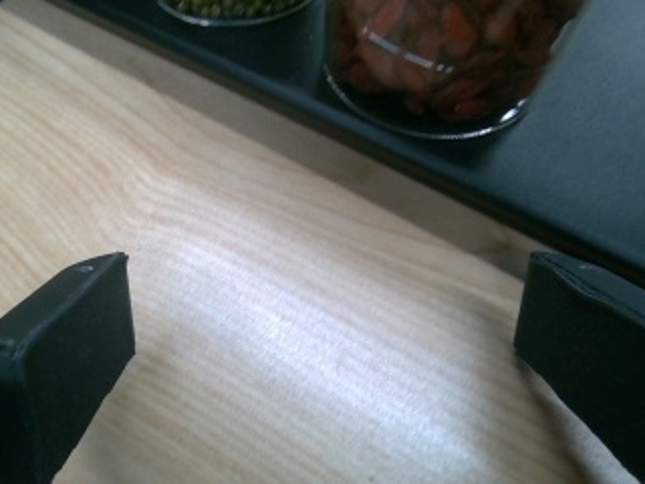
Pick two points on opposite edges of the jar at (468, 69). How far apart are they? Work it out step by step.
Actual span ≈ 5.5 cm
Endpoints: (327, 69), (545, 69)
Span in the image = 545 - 327 = 218 px
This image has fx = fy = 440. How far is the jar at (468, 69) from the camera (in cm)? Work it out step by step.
Depth = focal length · actual span / span in the image = 440 · 5.5 / 218 = 11.1 cm
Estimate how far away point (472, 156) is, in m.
0.115
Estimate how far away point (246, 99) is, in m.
0.145
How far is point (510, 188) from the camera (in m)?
0.109
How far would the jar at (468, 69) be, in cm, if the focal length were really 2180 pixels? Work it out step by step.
Depth = focal length · actual span / span in the image = 2180 · 5.5 / 218 = 55.0 cm
